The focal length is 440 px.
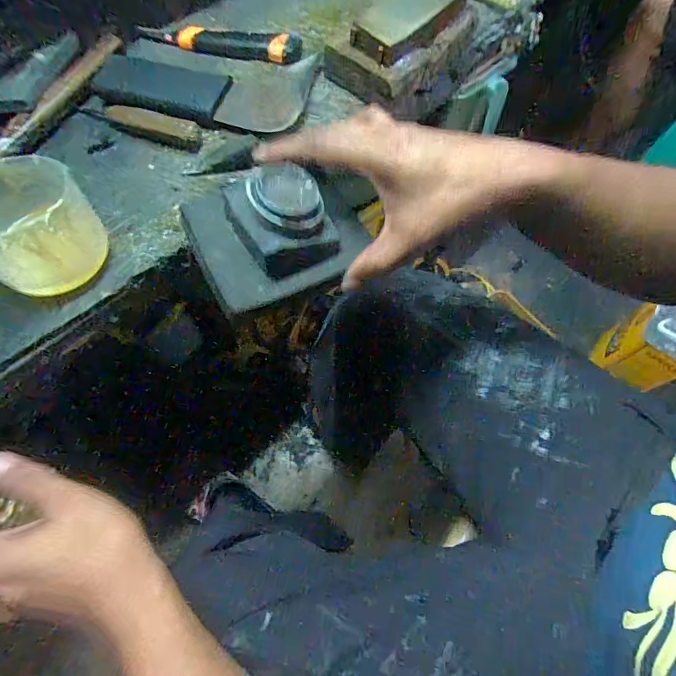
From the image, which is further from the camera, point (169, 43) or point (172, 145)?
point (169, 43)

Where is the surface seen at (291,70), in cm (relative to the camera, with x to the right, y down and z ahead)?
(-5.1, -29.2, 47.7)

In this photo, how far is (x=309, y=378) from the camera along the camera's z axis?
392 mm

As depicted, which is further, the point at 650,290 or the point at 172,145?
the point at 172,145

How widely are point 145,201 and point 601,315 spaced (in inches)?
16.39

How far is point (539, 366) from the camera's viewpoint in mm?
368

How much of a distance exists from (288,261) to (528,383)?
0.749 feet

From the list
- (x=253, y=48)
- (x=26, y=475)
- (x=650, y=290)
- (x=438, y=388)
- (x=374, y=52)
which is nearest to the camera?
(x=26, y=475)

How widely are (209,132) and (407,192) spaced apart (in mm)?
267

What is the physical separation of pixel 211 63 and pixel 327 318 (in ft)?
1.08

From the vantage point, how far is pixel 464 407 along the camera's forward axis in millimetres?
383

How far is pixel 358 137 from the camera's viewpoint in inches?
11.15

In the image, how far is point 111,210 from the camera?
41.2 cm

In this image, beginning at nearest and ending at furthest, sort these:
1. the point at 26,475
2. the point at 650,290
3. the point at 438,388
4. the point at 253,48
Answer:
the point at 26,475 < the point at 650,290 < the point at 438,388 < the point at 253,48

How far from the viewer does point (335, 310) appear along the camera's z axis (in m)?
0.39

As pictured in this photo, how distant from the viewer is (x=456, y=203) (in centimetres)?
28.3

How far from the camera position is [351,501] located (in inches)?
14.22

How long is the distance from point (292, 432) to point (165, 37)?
470mm

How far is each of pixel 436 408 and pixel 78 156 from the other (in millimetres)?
425

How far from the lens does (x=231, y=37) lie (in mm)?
488

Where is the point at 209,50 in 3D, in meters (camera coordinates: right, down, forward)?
(-0.144, -0.322, 0.491)

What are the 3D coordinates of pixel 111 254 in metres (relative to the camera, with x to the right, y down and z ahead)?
(-0.205, -0.076, 0.397)

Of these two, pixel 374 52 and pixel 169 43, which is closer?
pixel 374 52
